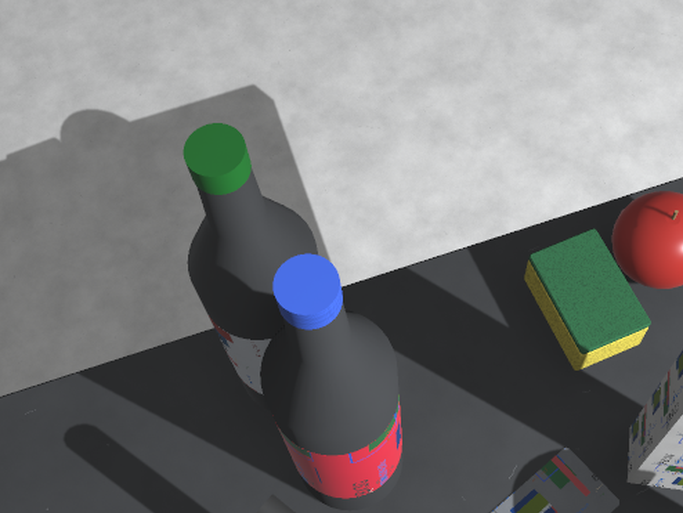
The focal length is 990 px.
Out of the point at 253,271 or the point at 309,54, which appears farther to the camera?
the point at 309,54

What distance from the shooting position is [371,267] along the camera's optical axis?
1.47 metres

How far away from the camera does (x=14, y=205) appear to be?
1.56 m

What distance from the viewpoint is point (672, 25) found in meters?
1.62

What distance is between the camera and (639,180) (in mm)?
1499

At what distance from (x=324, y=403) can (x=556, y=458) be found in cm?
25.9

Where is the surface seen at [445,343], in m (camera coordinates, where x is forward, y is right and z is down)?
(0.742, 0.079, 0.066)

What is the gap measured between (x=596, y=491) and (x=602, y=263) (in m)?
0.16

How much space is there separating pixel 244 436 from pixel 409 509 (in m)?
0.13

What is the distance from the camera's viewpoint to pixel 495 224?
148.4 centimetres

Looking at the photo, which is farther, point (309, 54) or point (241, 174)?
point (309, 54)

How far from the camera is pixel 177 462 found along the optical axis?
716 millimetres

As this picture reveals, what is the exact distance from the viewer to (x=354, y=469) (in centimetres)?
59.0

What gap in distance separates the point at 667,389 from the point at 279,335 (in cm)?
24.3

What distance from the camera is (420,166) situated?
1.54 meters

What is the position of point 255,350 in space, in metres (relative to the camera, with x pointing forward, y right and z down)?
(0.608, -0.053, 0.058)

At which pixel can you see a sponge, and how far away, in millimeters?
(585,299), 706 millimeters
